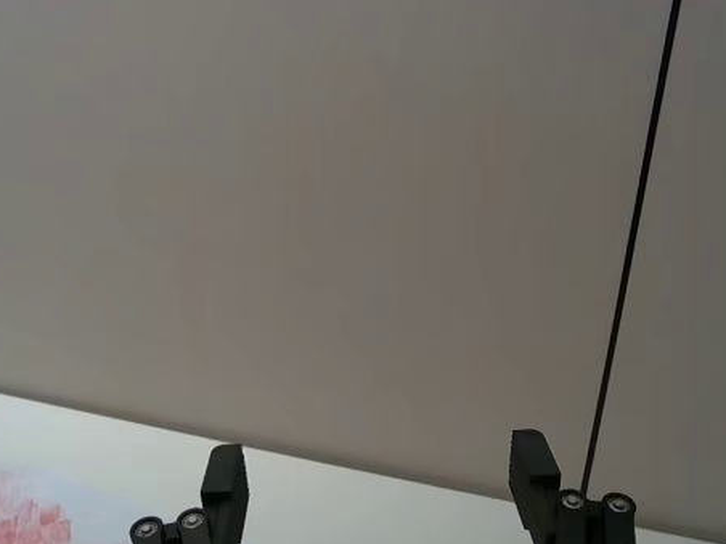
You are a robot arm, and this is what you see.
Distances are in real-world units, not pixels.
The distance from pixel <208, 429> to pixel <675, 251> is 385 millimeters.
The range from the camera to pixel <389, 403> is 483 millimeters.
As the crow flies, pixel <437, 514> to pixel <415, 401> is 83 millimeters.
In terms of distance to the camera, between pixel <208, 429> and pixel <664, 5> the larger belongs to pixel <208, 429>.
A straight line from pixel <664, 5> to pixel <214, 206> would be 325 millimeters long.
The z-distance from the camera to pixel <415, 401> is 477 millimeters.
